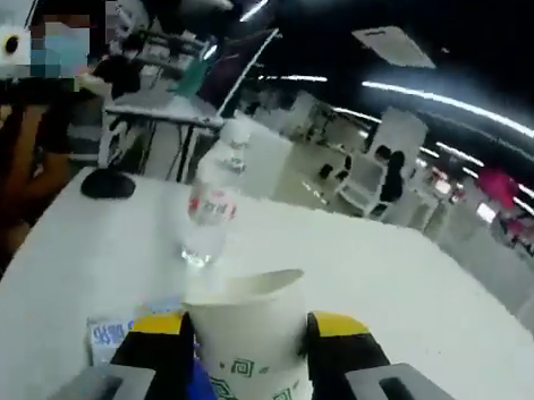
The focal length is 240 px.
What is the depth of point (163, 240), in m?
0.33
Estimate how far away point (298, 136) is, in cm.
520.6
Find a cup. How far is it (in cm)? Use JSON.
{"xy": [248, 321], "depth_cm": 8.4}
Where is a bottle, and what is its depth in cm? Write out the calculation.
Position in the image: (213, 200)
Edges: (191, 187), (236, 196)
Apparent span = √((236 - 191)² + (196 - 187)²) = 46 px
True span ≈ 5.1 cm
Depth = focal length · true span / apparent span = 240 · 5.1 / 46 = 26.6 cm
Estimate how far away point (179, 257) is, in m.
0.31
